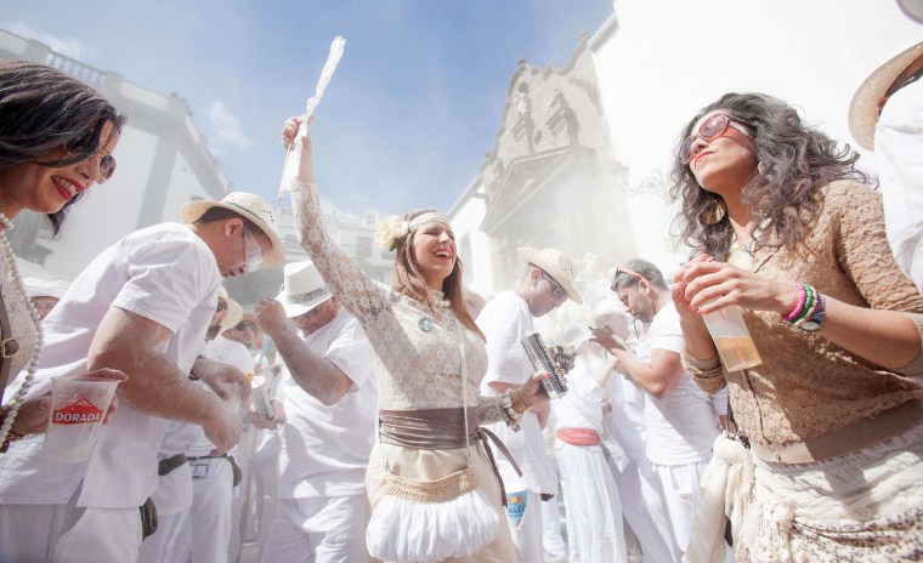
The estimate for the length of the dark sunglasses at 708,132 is 5 in.
